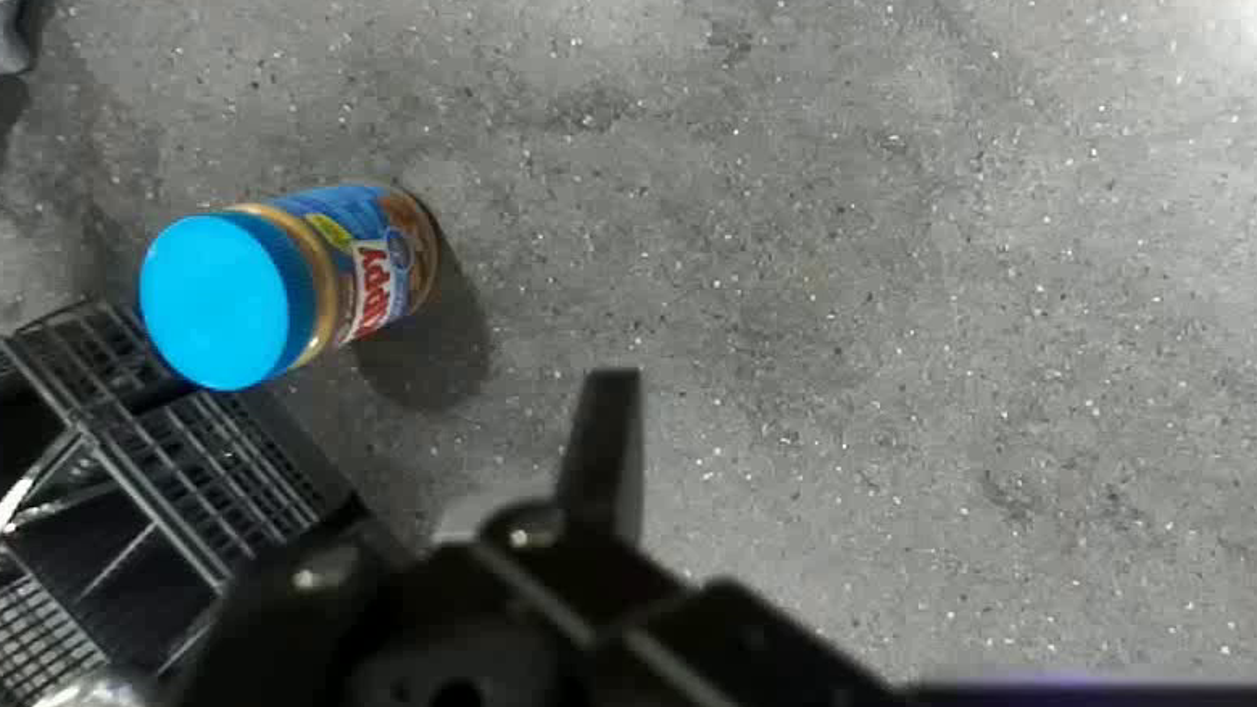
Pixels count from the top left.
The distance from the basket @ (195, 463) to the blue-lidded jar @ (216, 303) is 11.9 centimetres.
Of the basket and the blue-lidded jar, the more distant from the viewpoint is the basket.
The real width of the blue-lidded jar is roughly 7.3 centimetres.
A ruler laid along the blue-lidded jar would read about 14.6 centimetres.
